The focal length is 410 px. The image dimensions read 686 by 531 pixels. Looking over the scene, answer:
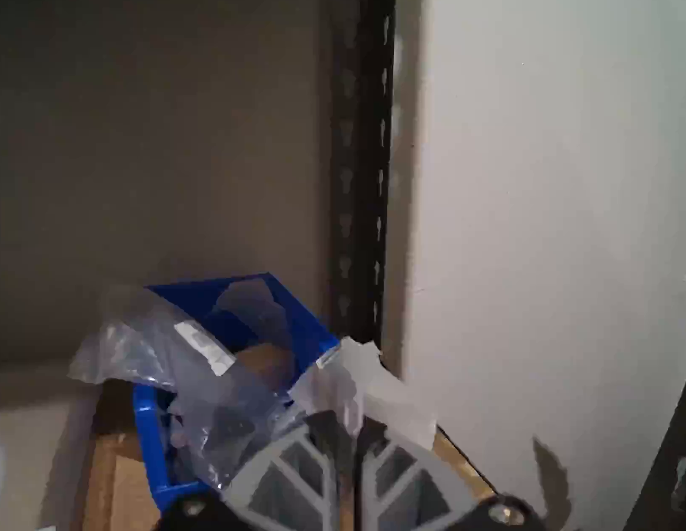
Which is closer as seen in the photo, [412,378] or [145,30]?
[145,30]

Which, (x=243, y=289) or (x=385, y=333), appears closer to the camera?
(x=243, y=289)

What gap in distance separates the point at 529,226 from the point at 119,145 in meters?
0.41

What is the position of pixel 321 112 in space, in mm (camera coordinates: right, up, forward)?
(-18, 128, 349)

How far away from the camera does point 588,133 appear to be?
0.45m

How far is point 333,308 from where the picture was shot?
0.38 m

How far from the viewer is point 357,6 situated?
0.32m

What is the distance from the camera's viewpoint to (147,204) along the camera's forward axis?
324 mm

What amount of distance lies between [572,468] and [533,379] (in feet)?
0.82

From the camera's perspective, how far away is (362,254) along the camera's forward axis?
369 millimetres

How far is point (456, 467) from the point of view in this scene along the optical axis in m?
0.23

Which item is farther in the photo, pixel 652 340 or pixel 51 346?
pixel 652 340

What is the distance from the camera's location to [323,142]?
35.6 cm

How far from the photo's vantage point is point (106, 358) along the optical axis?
0.16 meters

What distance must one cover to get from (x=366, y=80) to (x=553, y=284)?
1.092 ft

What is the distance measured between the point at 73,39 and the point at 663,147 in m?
0.65

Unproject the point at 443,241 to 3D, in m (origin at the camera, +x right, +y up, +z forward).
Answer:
(0.103, 0.026, 0.422)
